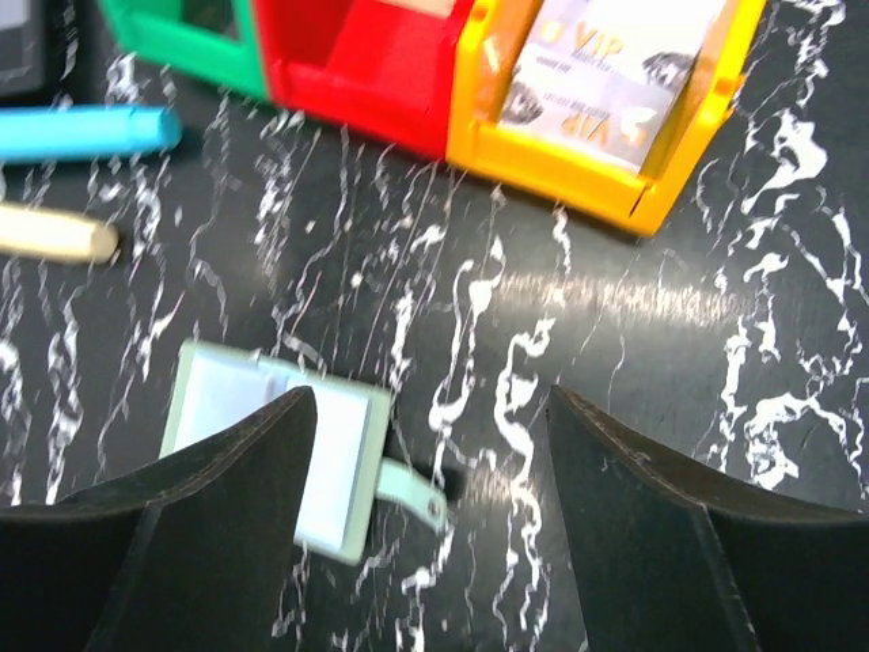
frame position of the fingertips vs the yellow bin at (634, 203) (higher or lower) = Lower
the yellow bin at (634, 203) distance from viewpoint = 268 mm
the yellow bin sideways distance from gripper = Right 102 mm
